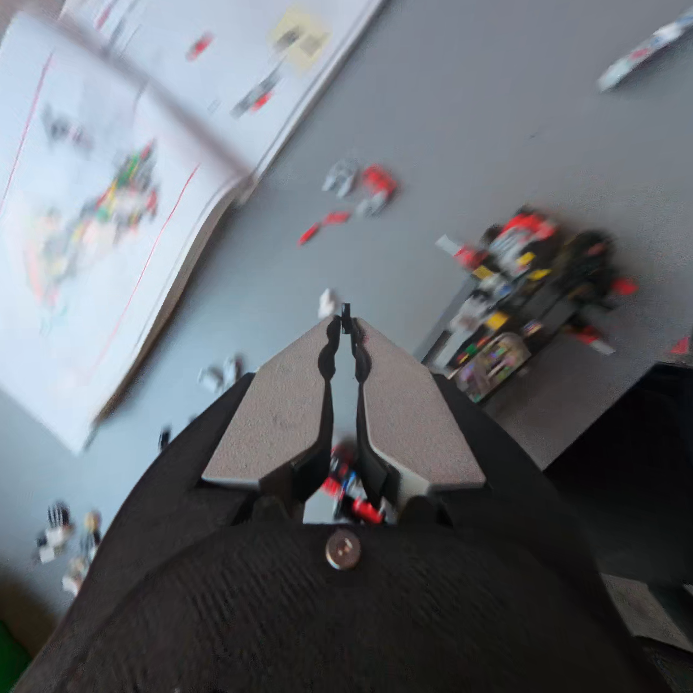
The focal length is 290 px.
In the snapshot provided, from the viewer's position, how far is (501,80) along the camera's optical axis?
0.20 meters

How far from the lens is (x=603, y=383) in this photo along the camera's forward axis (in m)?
0.21

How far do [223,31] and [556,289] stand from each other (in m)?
0.28

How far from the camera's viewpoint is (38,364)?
246 millimetres

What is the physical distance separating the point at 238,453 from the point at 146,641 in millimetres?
33

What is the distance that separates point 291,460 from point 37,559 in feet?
1.24

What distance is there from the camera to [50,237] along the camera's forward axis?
228mm

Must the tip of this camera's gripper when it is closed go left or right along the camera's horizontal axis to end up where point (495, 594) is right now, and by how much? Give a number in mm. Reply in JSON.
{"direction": "right", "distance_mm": 23}

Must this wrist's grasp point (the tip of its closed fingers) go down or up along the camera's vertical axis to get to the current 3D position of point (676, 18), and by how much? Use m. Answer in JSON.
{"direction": "up", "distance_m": 0.189}

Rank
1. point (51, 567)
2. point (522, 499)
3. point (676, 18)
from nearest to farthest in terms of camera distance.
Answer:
point (522, 499), point (676, 18), point (51, 567)

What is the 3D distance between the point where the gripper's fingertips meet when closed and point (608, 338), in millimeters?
194

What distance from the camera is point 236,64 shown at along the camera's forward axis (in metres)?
0.21

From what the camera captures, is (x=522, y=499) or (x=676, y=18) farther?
(x=676, y=18)

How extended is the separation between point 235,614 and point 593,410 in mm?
259

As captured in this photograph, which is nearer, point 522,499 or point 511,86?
point 522,499

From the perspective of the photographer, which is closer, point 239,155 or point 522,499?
point 522,499

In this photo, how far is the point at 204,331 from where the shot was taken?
0.775 feet

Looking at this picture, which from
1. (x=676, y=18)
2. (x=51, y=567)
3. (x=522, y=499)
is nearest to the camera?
(x=522, y=499)

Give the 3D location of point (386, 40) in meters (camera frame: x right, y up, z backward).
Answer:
(0.028, 0.210, -0.200)

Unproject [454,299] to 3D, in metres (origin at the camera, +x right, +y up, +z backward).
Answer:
(0.080, 0.035, -0.214)

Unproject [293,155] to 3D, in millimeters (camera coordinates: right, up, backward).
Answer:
(-39, 141, -215)

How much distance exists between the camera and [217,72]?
0.21 metres

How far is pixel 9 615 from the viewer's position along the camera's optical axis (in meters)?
0.29

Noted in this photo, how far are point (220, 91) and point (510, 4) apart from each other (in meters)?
0.20

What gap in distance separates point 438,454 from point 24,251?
33.9cm

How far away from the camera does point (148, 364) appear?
244mm

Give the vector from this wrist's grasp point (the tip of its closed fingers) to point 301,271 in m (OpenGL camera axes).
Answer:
(-0.034, 0.043, -0.071)
